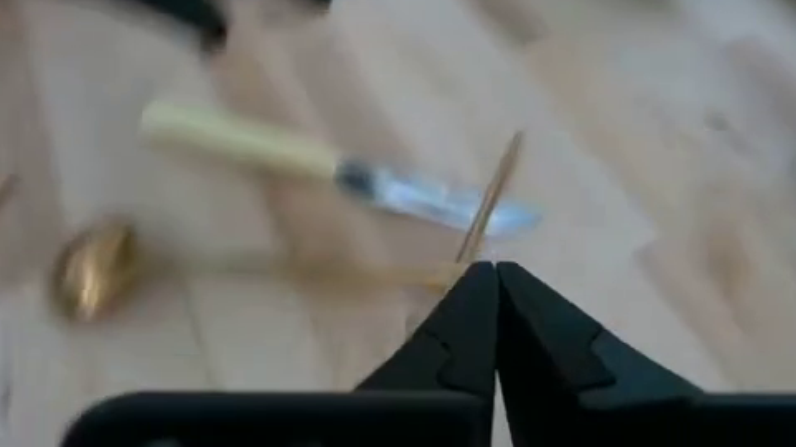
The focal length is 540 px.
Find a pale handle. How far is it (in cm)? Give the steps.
Location: (237, 139)
Endpoints: (143, 116), (338, 164)
Apparent span = √((338 − 143)² + (164 − 116)²) = 201 px
Real span ≈ 11.6 cm
Distance from the camera = focal length × real span ÷ apparent span = 540 × 11.6 ÷ 201 = 31.2 cm
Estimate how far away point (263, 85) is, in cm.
31.9
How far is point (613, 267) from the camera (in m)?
0.266
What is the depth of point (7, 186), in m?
0.272
